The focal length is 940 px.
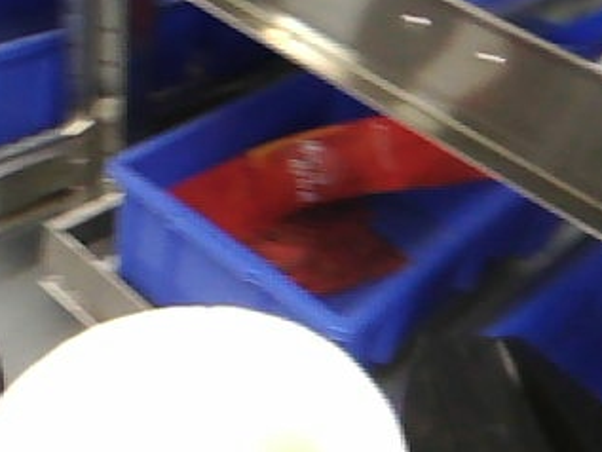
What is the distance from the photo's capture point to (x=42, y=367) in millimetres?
116

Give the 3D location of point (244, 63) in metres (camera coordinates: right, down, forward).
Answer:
(-0.084, -0.243, 1.392)

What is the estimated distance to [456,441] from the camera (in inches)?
4.04

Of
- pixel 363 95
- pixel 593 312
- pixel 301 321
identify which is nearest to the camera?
pixel 363 95

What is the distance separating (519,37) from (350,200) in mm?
742

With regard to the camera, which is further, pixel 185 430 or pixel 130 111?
pixel 130 111

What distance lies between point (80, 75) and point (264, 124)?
0.917 feet

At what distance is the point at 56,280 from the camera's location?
1.185m

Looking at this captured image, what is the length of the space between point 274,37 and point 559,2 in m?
0.203

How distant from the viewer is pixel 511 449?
101 mm

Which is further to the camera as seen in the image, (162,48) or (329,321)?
(162,48)

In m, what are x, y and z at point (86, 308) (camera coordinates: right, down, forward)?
(-0.263, 0.102, 1.147)

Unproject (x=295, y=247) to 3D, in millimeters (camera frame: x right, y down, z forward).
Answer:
(-8, 28, 1233)

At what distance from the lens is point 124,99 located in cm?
115.5

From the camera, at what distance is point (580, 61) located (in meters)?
0.576

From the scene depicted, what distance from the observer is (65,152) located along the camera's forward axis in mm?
1308

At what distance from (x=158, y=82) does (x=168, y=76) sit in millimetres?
27

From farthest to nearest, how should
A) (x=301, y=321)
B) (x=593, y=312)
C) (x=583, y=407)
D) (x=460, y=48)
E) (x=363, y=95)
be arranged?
1. (x=593, y=312)
2. (x=301, y=321)
3. (x=363, y=95)
4. (x=460, y=48)
5. (x=583, y=407)

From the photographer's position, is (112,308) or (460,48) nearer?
(460,48)

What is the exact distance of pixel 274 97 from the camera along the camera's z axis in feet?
4.137

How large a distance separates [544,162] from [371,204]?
0.666 m

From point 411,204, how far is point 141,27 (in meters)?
0.399

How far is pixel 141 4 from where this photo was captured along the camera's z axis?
1062mm
